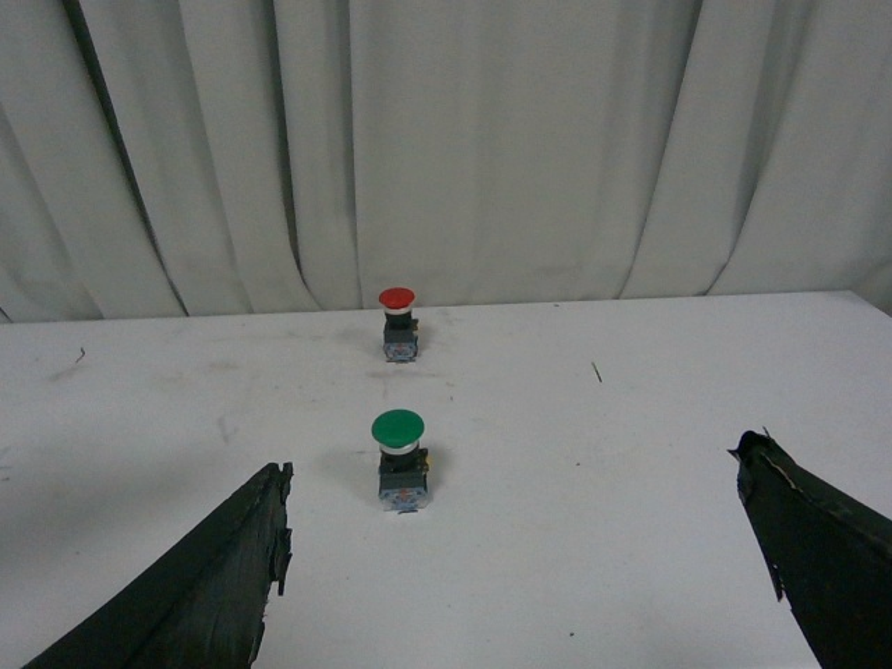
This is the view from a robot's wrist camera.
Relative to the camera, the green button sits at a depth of 40 centimetres.
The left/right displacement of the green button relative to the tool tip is 4 centimetres to the left.
